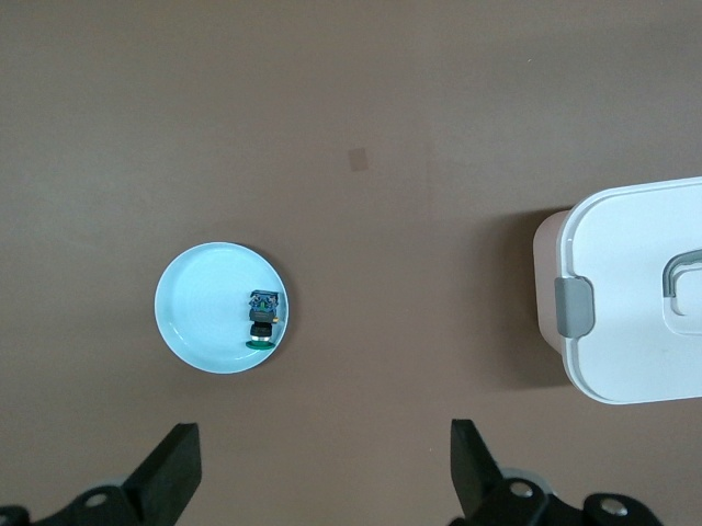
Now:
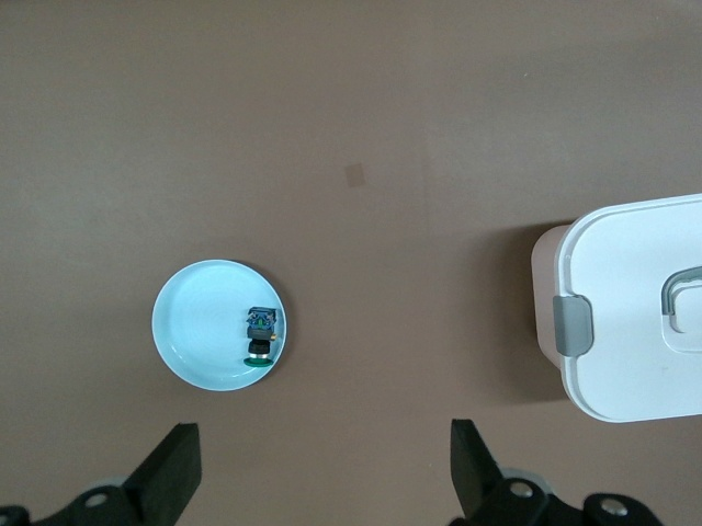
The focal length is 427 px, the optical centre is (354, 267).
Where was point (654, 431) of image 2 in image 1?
[653, 417]
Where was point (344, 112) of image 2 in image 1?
[348, 96]
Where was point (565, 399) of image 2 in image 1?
[566, 383]
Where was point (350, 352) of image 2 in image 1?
[352, 336]
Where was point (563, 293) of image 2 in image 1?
[565, 274]
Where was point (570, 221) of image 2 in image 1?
[572, 206]
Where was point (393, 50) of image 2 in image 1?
[397, 34]
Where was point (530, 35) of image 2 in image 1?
[534, 20]
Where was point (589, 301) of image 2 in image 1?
[591, 283]
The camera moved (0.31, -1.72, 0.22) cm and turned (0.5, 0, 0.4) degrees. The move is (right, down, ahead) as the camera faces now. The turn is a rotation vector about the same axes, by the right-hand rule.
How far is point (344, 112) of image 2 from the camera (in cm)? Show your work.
In image 1: (348, 96)
Lens distortion: small
With the camera's turn undone = (348, 96) rotated by (-0.5, 0, -0.4) degrees = (347, 100)
Disparity in y = 100 - 112 = -12 px
Pixels from centre = 100 - 267 = -167 px
Depth = (focal length * move down - pixels from centre * move ahead) / disparity = (427 * (-1.72) - (-167) * 0.22) / (-12) = (-734.44 - (-36.74)) / (-12) = -697.7 / (-12) = 58.1 cm
